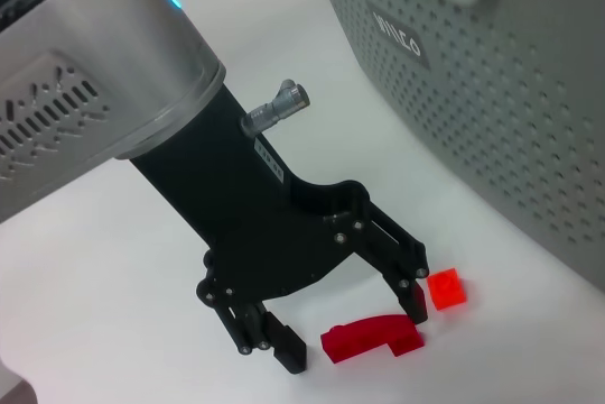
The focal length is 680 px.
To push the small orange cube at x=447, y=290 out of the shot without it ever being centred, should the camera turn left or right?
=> left
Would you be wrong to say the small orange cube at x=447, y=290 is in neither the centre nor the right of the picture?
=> yes
